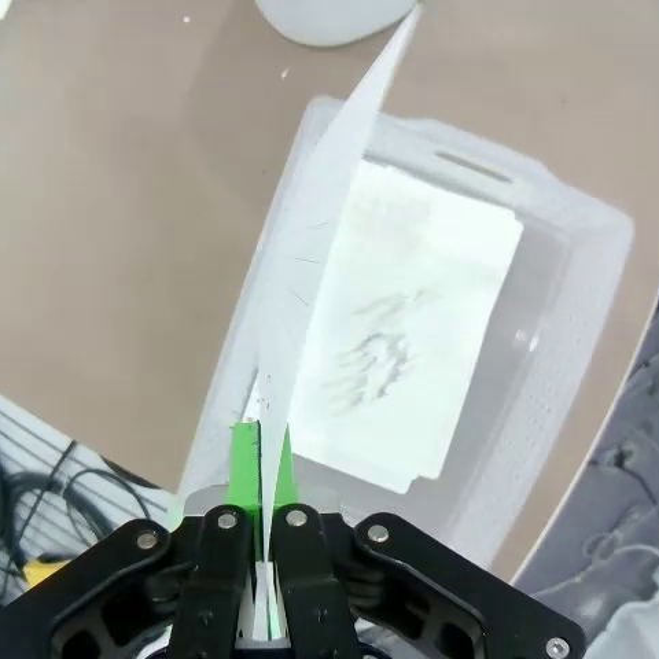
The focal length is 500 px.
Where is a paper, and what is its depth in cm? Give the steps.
Position in the image: (420, 257)
Edges: (348, 472), (443, 190)
Size in the image = √((443 - 348)² + (472 - 190)²) = 298 px
Real size ≈ 22.3 cm
Depth = focal length × real size / size in the image = 500 × 22.3 / 298 = 37.4 cm
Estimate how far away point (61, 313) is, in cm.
40.7
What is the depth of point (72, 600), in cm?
7.7
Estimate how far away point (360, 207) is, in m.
0.349
